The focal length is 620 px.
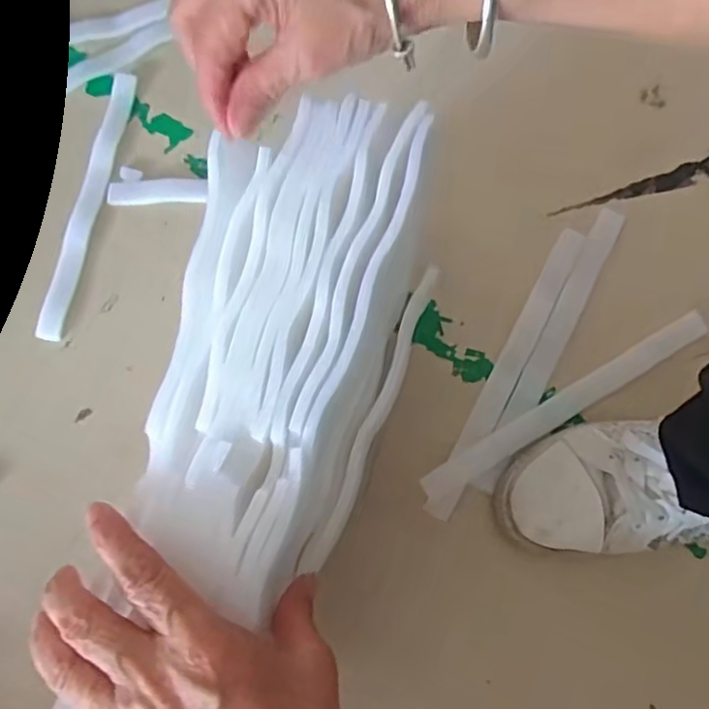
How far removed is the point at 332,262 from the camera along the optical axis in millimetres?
282

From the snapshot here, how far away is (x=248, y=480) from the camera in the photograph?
0.859ft

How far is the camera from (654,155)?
53.1 cm

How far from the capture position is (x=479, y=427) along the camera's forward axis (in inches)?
18.38

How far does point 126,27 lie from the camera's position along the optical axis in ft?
1.89

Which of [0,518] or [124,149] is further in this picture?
[124,149]

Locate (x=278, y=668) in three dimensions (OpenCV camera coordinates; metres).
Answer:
(-0.028, 0.117, 0.231)

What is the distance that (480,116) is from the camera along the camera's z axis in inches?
19.89

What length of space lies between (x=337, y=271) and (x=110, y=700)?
18.9cm

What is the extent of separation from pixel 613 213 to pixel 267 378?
37.4 centimetres

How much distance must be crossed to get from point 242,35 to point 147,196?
30.4 centimetres

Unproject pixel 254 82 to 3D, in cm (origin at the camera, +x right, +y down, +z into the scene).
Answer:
(-4.3, -11.7, 26.8)

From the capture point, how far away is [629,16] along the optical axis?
0.26 meters

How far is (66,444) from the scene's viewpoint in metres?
0.48

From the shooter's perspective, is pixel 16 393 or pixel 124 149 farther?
pixel 124 149

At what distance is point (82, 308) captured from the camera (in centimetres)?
51.5

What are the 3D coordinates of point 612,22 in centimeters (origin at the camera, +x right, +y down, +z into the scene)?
(10.6, -13.7, 25.7)

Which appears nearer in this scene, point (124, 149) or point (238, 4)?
point (238, 4)

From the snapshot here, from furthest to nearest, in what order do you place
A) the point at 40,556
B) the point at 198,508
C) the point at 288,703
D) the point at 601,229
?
the point at 601,229 > the point at 40,556 > the point at 198,508 > the point at 288,703

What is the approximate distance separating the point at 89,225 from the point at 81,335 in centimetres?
9.5

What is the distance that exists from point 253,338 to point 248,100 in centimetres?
10.4

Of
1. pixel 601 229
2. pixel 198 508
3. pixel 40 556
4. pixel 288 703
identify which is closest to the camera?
pixel 288 703

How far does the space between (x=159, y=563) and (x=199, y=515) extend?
0.076 feet
